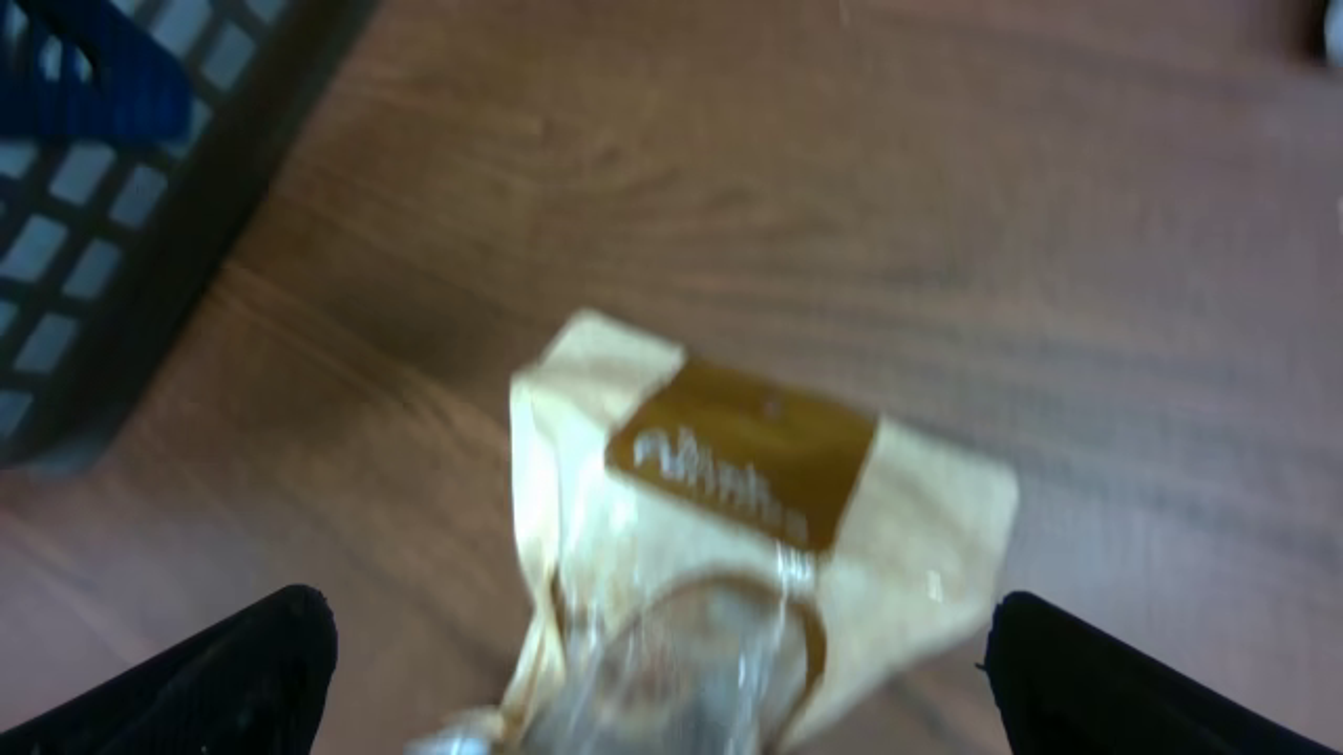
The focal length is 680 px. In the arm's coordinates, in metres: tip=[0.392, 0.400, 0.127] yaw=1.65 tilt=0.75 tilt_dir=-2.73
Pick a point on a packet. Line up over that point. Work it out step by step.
Packet: pixel (762, 535)
Where the gripper would land: (770, 595)
Error right in the picture ≈ -0.002 m
Error up in the picture ≈ 0.016 m
Picture right, in the arm's axes = (cos(yaw), sin(yaw)) = (cos(1.65), sin(1.65)) = (-0.079, 0.997)
Picture up, in the arm's axes = (-sin(yaw), cos(yaw)) = (-0.997, -0.079)
Move = error right × picture right + error up × picture up = -0.002 × (-0.079, 0.997) + 0.016 × (-0.997, -0.079) = (-0.016, -0.003) m
Target = tip + move = (0.392, 0.400) + (-0.016, -0.003) = (0.376, 0.397) m
Length of the move = √((-0.016)² + (-0.003)²) = 0.016 m
Lined up to begin with (within 0.02 m)? 0.016 < 0.02, so yes
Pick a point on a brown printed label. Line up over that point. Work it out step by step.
Brown printed label: pixel (739, 443)
Where the gripper would land: (770, 595)
Error right in the picture ≈ -0.010 m
Error up in the picture ≈ 0.044 m
Picture right, in the arm's axes = (cos(yaw), sin(yaw)) = (cos(1.65), sin(1.65)) = (-0.079, 0.997)
Picture up, in the arm's axes = (-sin(yaw), cos(yaw)) = (-0.997, -0.079)
Move = error right × picture right + error up × picture up = -0.010 × (-0.079, 0.997) + 0.044 × (-0.997, -0.079) = (-0.043, -0.013) m
Target = tip + move = (0.392, 0.400) + (-0.043, -0.013) = (0.349, 0.387) m
Length of the move = √((-0.043)² + (-0.013)²) = 0.045 m
Lined up to begin with (within 0.02 m)? 0.045 ≥ 0.02, so no
